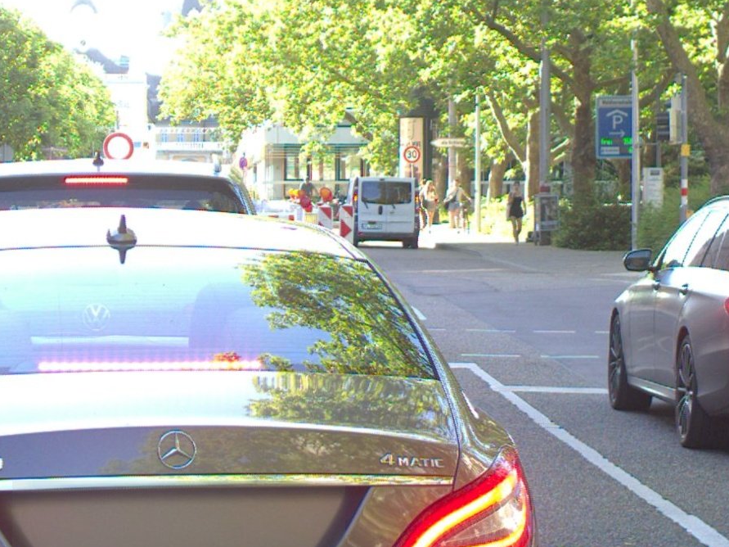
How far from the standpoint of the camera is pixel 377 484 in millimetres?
5806

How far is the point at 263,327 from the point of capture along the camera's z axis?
652 cm

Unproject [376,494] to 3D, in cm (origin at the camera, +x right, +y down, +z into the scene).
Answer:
(3, 45, 582)

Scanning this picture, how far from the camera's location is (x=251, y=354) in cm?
677

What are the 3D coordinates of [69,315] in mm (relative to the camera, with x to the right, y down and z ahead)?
(-604, 86, 5728)

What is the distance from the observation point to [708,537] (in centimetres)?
1226

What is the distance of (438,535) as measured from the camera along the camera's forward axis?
584 cm

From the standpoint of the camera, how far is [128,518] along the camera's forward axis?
18.7ft

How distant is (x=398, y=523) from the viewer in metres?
5.78

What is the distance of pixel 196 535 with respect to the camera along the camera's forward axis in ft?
18.7

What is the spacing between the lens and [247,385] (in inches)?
241
